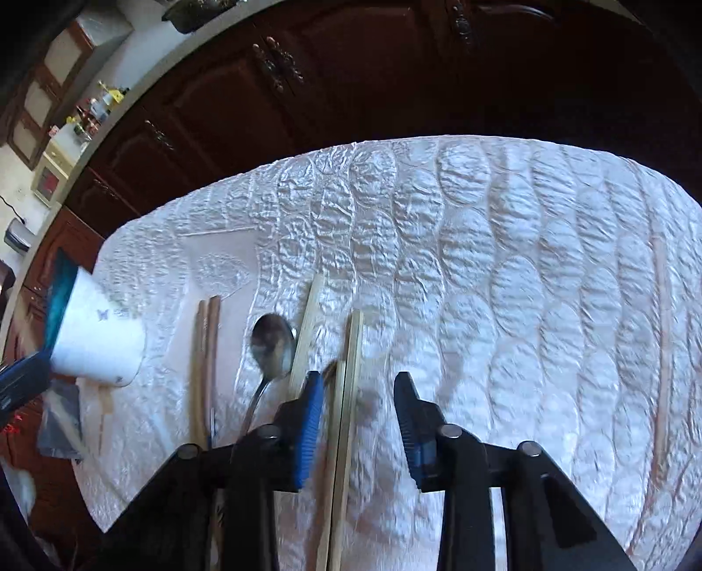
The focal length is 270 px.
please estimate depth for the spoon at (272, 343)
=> approximately 16.2cm
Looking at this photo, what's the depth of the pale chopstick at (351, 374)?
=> approximately 15.4cm
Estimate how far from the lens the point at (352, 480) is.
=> approximately 12.8cm
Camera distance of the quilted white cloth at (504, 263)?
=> approximately 13.2cm
